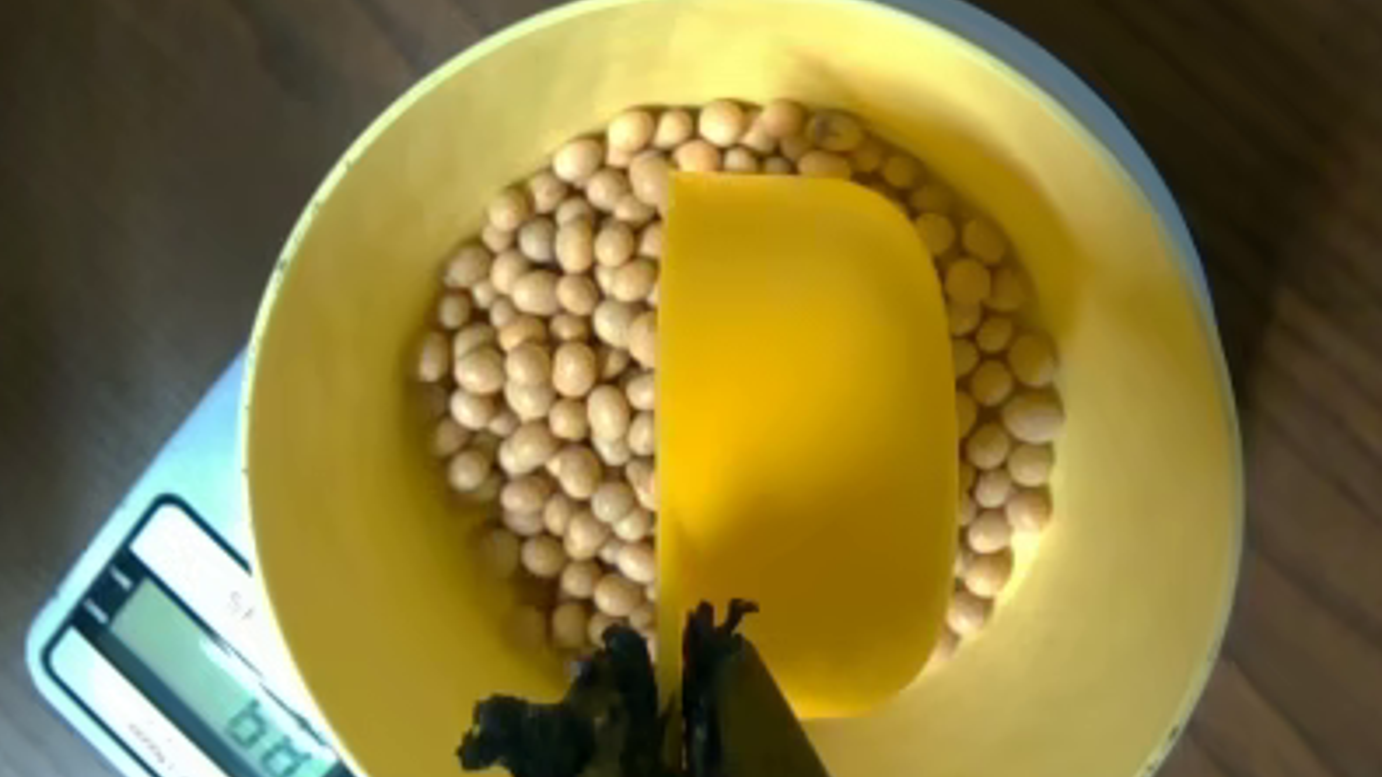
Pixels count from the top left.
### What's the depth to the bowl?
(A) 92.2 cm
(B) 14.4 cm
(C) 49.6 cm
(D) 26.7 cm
B

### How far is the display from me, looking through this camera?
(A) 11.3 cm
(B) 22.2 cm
B

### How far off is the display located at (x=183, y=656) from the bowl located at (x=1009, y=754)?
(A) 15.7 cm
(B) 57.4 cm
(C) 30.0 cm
A

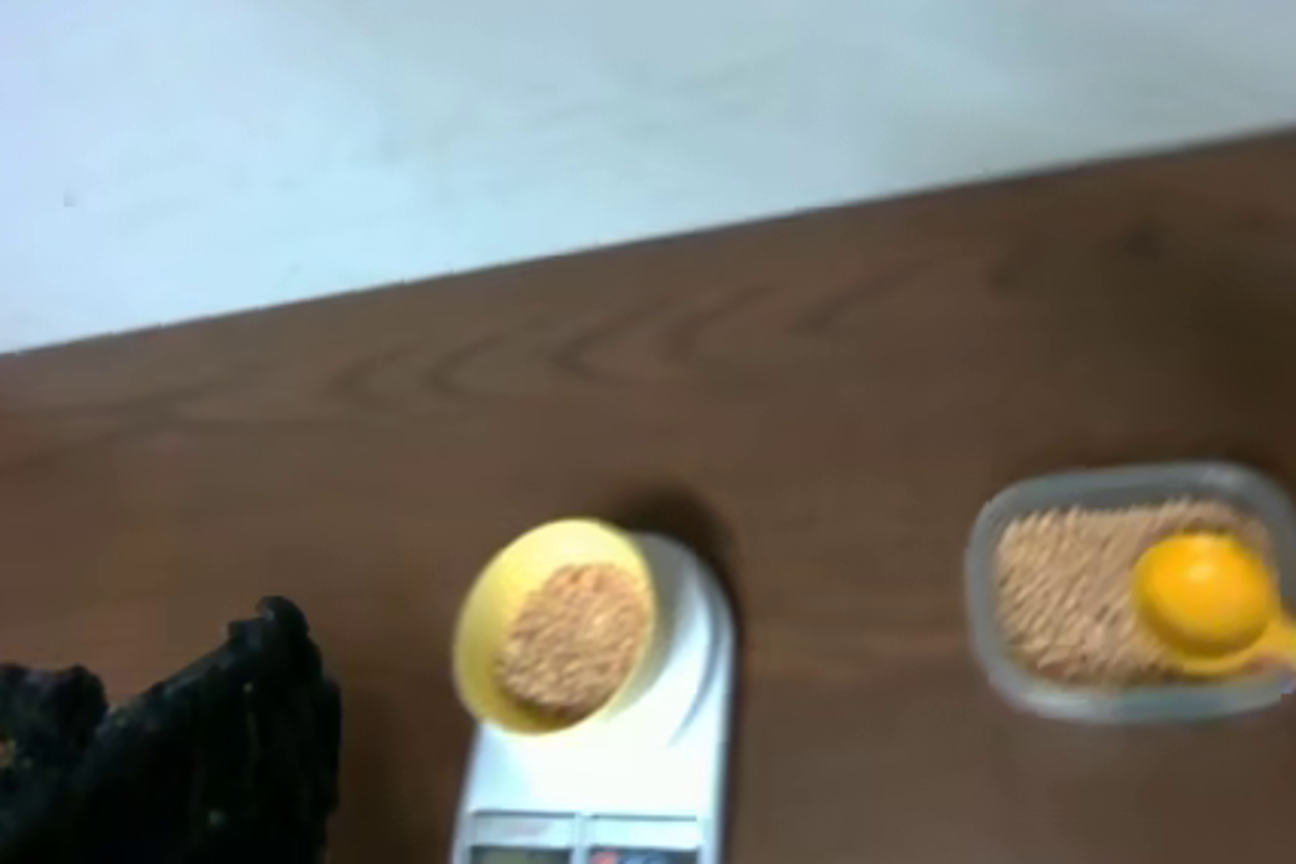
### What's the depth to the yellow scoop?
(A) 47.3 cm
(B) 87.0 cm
A

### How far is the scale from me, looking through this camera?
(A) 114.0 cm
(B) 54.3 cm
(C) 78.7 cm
B

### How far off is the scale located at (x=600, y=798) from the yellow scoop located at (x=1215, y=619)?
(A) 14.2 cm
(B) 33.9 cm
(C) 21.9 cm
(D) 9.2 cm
B

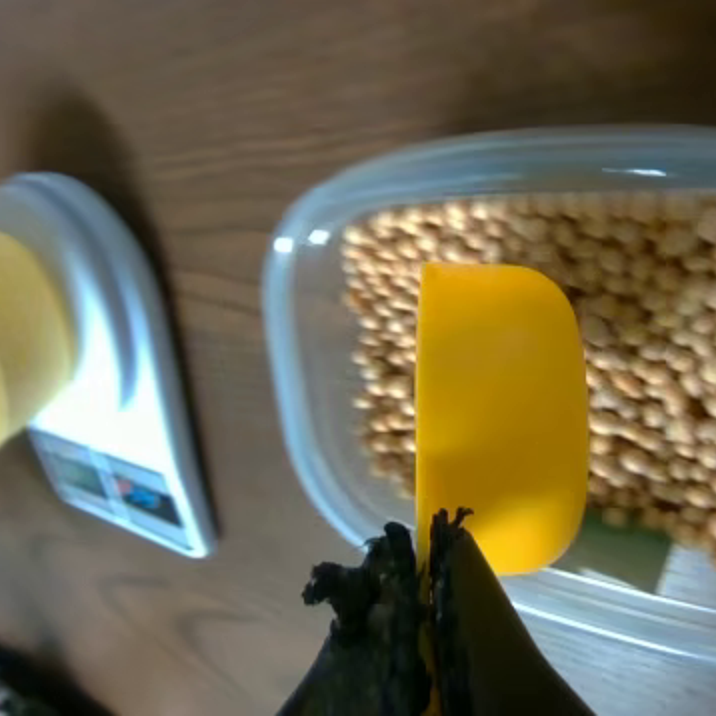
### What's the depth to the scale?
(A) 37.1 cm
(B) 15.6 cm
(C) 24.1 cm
A

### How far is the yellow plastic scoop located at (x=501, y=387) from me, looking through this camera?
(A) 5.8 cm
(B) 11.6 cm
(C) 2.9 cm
B

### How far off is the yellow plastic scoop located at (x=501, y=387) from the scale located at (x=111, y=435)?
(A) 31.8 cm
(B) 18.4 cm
A

